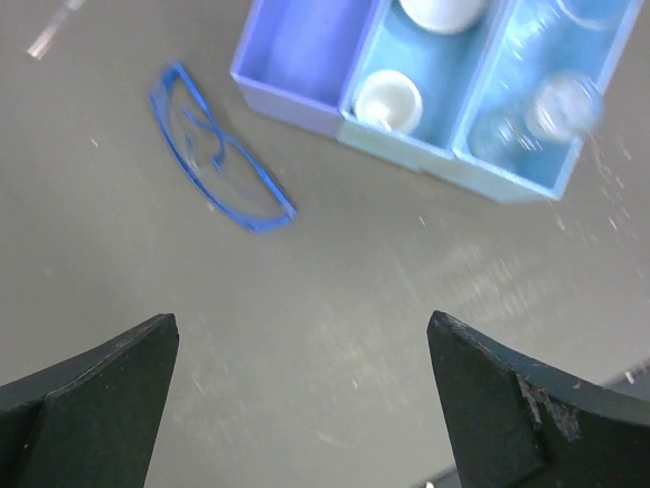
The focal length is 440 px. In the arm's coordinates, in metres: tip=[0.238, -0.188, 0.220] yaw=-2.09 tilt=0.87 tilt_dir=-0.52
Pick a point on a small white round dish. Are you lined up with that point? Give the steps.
Small white round dish: pixel (446, 17)
Spot straight below the gripper: (303, 293)
Gap right in the picture ≈ 0.104 m
Gap up in the picture ≈ 0.202 m
Picture right, in the arm's axes = (cos(yaw), sin(yaw)) = (cos(-2.09), sin(-2.09)) = (-0.496, -0.868)
Picture up, in the arm's axes = (-sin(yaw), cos(yaw)) = (0.868, -0.496)
Move = gap right · picture right + gap up · picture up = 0.104 · (-0.496, -0.868) + 0.202 · (0.868, -0.496) = (0.124, -0.190) m
Target = tip + move = (0.238, -0.188) + (0.124, -0.190) = (0.362, -0.378) m
Distance to move = √(0.124² + (-0.190)²) = 0.227 m
Lined up (within 0.02 m)? 0.227 ≥ 0.02, so no
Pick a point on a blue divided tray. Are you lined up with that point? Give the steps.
Blue divided tray: pixel (305, 56)
Spot straight below the gripper: (303, 293)
Gap right in the picture ≈ 0.002 m
Gap up in the picture ≈ 0.186 m
Picture right, in the arm's axes = (cos(yaw), sin(yaw)) = (cos(-2.09), sin(-2.09)) = (-0.496, -0.868)
Picture up, in the arm's axes = (-sin(yaw), cos(yaw)) = (0.868, -0.496)
Move = gap right · picture right + gap up · picture up = 0.002 · (-0.496, -0.868) + 0.186 · (0.868, -0.496) = (0.160, -0.094) m
Target = tip + move = (0.238, -0.188) + (0.160, -0.094) = (0.398, -0.282) m
Distance to move = √(0.160² + (-0.094)²) = 0.186 m
Lined up (within 0.02 m)? 0.186 ≥ 0.02, so no
